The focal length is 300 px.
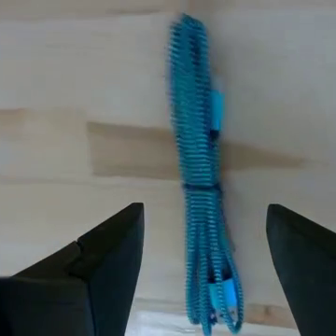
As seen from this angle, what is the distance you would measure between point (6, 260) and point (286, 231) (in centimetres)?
19.0

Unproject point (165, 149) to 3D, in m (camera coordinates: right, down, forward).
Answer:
(-0.001, -0.010, 0.157)

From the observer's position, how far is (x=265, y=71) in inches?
5.32

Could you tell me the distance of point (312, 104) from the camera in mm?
134

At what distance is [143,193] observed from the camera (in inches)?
6.59

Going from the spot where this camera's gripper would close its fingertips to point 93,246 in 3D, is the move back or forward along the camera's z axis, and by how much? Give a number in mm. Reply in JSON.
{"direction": "back", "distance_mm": 36}

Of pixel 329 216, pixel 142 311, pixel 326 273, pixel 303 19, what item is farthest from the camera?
pixel 142 311

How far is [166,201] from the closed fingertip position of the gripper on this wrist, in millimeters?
59

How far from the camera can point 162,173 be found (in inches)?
6.34

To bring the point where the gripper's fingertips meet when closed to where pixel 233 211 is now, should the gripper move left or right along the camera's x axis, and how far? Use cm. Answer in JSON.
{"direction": "right", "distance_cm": 2.0}

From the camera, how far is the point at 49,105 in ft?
0.54

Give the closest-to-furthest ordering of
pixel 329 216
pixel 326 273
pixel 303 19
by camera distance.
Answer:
1. pixel 326 273
2. pixel 303 19
3. pixel 329 216

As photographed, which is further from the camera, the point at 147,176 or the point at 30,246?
the point at 30,246

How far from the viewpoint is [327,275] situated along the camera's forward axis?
0.07m

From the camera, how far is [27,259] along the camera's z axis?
201 mm

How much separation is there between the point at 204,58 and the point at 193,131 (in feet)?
0.11

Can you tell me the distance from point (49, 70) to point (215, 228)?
4.65 inches

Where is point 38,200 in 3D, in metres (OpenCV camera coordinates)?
(-0.077, 0.019, 0.185)

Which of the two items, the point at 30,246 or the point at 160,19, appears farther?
the point at 30,246

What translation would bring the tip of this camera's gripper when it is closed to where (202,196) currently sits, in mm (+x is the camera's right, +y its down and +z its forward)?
(2, -6, 42)

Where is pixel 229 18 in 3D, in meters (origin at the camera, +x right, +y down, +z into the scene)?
(0.027, -0.066, 0.132)

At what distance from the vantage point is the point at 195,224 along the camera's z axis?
0.513 ft

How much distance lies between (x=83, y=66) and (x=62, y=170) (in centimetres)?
5.9

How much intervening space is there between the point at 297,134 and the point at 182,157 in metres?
0.06

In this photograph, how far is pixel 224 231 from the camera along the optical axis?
16.0cm

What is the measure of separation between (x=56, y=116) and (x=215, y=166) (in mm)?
89
